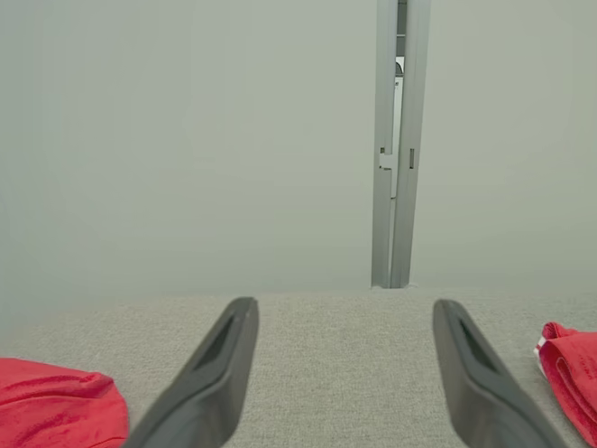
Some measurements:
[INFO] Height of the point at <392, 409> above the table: 0.0 inches
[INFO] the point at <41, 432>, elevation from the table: 1.0 inches
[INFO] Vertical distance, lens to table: 9.6 inches
